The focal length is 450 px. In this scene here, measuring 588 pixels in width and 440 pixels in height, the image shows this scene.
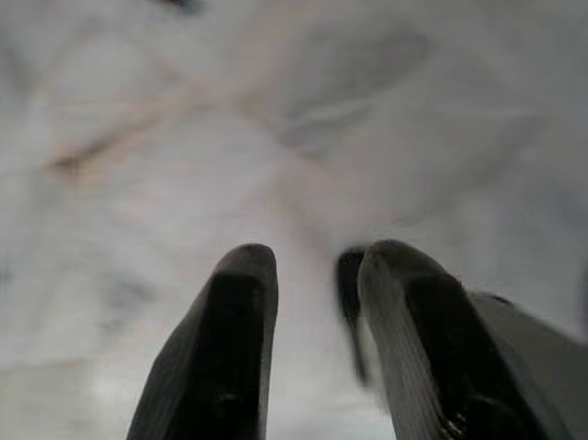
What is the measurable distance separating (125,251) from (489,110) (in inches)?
25.79

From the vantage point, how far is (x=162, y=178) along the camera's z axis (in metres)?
0.757

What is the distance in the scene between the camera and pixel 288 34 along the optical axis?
75.9cm

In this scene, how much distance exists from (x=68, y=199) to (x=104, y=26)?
0.309 metres

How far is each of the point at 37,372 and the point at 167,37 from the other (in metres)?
0.623

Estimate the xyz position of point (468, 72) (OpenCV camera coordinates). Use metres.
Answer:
(0.293, -0.247, 0.762)

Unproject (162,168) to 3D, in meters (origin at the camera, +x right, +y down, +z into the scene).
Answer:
(-0.223, -0.087, 0.759)

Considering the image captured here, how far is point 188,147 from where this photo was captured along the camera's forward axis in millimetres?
756

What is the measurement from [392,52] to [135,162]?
0.472 meters

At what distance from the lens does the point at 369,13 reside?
2.495ft

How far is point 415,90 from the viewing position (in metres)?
0.752

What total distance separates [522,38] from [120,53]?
27.27 inches

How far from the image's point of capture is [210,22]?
769mm

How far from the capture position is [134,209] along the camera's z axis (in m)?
0.759

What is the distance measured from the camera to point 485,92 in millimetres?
760

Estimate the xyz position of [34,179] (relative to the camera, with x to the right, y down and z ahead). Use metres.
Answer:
(-0.459, -0.072, 0.789)

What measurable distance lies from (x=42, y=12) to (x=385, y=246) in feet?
3.064

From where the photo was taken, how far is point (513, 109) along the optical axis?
29.87 inches
